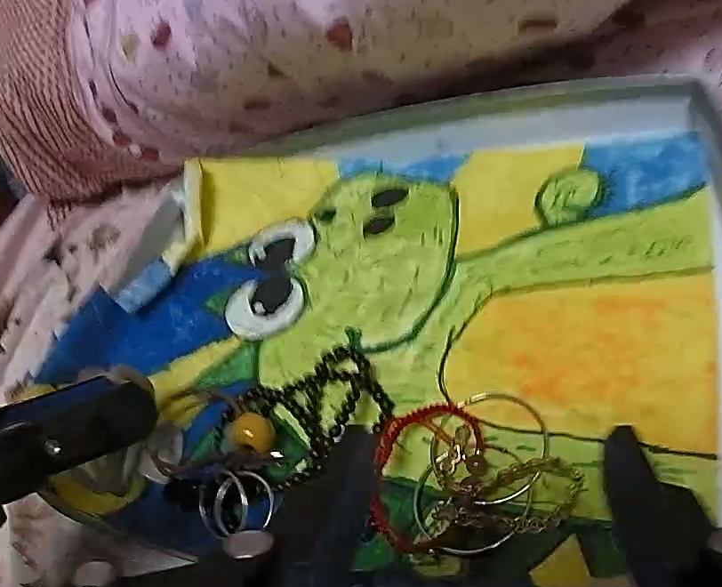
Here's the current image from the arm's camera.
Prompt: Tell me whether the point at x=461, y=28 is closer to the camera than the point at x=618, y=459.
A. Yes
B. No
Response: B

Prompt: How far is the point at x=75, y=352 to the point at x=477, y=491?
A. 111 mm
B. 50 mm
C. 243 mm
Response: C

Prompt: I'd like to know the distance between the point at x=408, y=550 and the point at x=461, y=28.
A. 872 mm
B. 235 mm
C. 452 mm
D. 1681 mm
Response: B

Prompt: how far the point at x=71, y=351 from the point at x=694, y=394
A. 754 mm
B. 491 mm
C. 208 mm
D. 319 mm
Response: D

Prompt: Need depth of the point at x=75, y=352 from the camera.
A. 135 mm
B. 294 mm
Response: B

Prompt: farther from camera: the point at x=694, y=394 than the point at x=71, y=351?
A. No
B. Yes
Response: A

